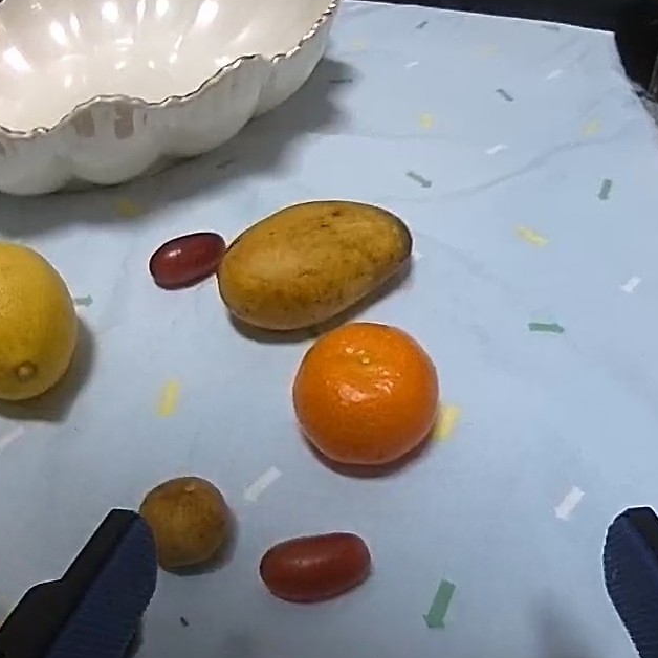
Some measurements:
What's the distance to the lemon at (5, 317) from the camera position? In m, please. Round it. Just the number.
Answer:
0.19
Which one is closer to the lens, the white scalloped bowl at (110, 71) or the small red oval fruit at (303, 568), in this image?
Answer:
small red oval fruit
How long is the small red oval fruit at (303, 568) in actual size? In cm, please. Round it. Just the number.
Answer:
3
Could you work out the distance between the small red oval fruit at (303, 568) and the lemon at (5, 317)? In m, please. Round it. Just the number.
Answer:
0.12
